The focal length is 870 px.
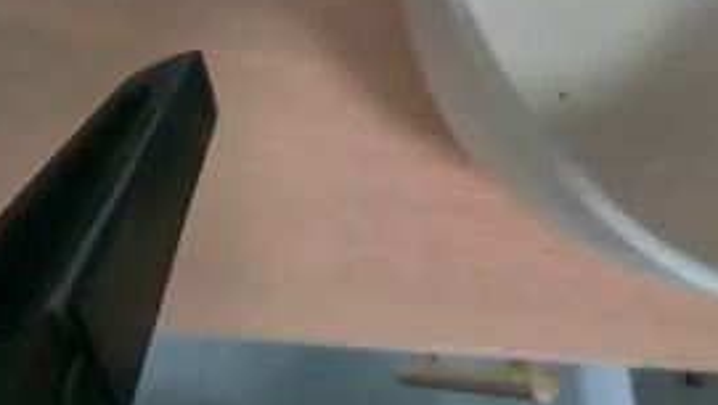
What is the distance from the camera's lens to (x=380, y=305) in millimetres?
189

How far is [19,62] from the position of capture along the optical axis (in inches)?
6.95

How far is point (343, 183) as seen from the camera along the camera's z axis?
189 mm

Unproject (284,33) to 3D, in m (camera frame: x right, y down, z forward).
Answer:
(-0.016, -0.037, 0.190)

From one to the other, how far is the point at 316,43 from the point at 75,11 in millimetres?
49

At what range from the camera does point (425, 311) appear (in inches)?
7.55

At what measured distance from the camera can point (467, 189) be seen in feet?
0.64

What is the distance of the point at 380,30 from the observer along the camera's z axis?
0.20 metres

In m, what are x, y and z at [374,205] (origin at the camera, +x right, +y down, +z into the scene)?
(0.004, 0.000, 0.191)

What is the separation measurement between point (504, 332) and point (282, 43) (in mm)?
82

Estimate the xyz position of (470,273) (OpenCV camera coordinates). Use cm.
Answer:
(2.6, 1.6, 19.5)

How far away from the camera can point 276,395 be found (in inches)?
37.65

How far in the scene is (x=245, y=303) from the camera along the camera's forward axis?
0.598 ft

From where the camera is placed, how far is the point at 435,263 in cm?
19.3
